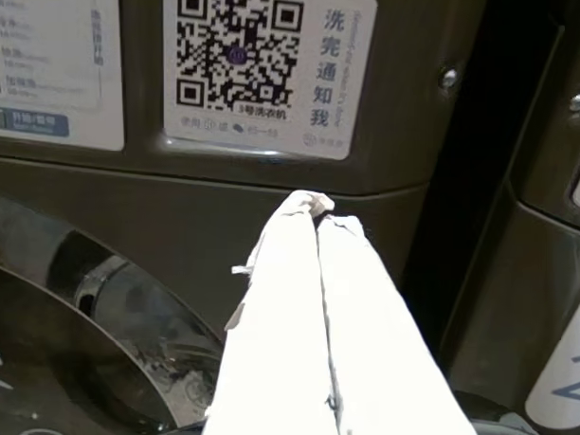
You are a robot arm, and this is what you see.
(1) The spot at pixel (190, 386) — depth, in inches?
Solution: 16.8
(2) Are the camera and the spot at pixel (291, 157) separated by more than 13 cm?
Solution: yes
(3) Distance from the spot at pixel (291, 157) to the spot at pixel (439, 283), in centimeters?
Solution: 14.9
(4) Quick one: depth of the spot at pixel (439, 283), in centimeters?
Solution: 40.3
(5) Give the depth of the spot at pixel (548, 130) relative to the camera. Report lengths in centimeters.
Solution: 30.6
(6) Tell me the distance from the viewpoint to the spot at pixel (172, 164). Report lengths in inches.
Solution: 12.5
